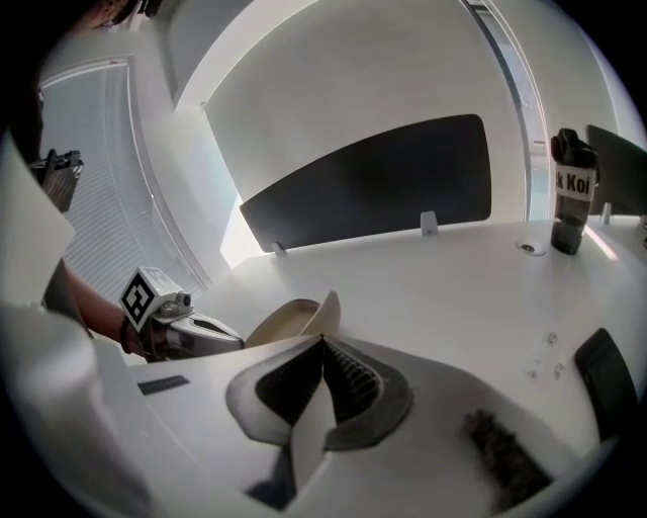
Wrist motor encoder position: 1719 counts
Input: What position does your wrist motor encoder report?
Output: My wrist motor encoder reports 1719 counts.
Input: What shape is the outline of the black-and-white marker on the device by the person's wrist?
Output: Square.
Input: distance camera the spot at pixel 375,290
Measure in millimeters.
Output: 260 mm.
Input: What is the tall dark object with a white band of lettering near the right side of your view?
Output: A drink bottle.
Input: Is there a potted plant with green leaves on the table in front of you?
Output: No, there isn't.
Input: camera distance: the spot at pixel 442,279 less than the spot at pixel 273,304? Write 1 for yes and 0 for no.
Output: 1
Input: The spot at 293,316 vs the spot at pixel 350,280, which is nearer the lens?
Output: The spot at 293,316.
